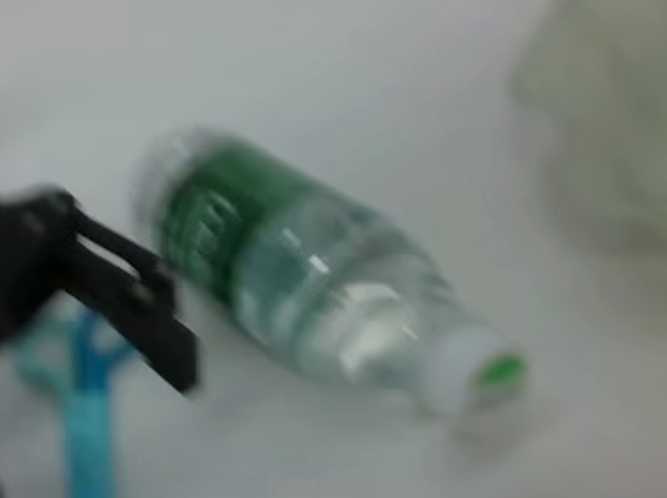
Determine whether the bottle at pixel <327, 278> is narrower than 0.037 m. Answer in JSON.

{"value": false}

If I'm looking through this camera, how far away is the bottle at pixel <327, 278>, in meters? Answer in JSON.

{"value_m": 0.418}

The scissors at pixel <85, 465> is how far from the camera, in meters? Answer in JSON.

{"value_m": 0.448}

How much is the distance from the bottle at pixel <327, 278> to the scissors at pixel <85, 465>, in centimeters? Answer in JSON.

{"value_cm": 11.0}

